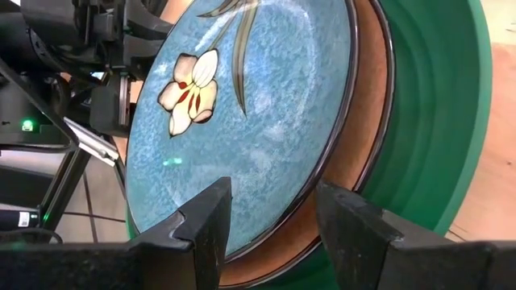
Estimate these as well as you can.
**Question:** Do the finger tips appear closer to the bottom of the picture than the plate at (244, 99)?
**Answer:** Yes.

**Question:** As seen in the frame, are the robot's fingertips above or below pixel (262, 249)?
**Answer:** In the frame, the robot's fingertips are above pixel (262, 249).

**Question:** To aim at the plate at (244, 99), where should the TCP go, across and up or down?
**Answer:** Move 1.8 centimetres to the left and 2.4 centimetres up to align with the plate at (244, 99).

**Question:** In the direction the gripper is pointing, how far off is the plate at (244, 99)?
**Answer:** The plate at (244, 99): 6.9 centimetres.

